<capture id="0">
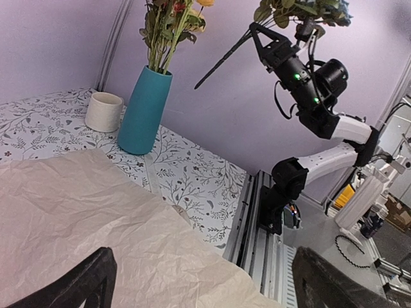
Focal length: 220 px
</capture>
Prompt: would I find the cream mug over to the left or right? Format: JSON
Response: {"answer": "left"}

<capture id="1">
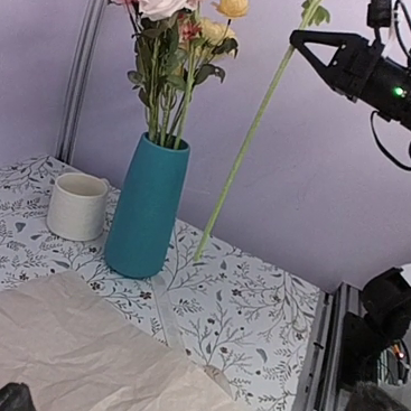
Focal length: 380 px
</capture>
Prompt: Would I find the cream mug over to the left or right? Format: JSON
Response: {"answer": "left"}

